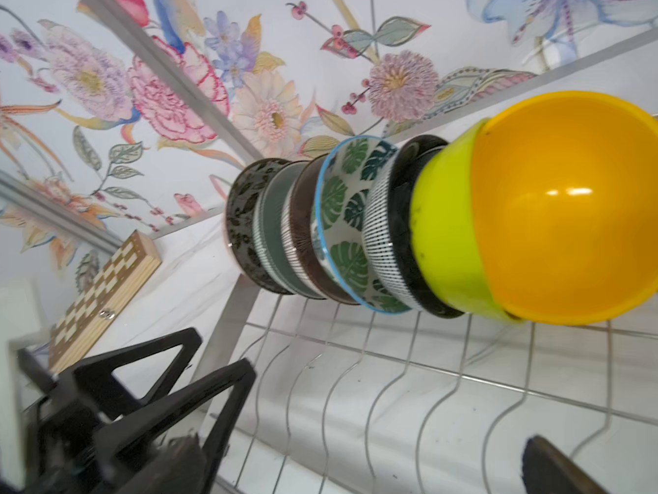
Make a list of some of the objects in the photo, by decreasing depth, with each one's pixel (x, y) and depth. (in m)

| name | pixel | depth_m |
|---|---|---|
| leaf patterned bowl | [245, 192] | 0.257 |
| leaf patterned bowl | [346, 178] | 0.203 |
| black bowl | [417, 152] | 0.190 |
| yellow bowl | [445, 248] | 0.161 |

